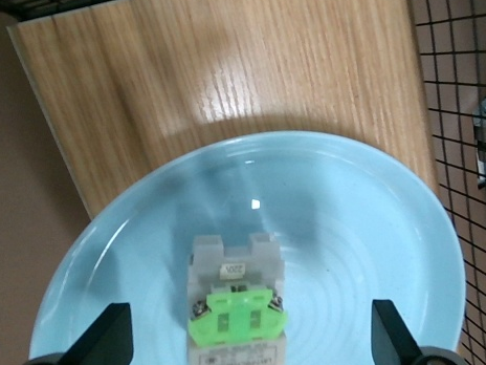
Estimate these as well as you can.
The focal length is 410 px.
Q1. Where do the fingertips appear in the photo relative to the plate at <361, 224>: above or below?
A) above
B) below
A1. B)

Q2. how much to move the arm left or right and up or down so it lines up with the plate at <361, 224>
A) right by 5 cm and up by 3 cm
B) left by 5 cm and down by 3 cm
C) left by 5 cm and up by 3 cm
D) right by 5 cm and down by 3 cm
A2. A)

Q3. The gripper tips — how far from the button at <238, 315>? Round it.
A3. 1 cm

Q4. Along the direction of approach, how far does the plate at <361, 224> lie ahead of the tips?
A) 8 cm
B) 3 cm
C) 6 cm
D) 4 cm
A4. B)

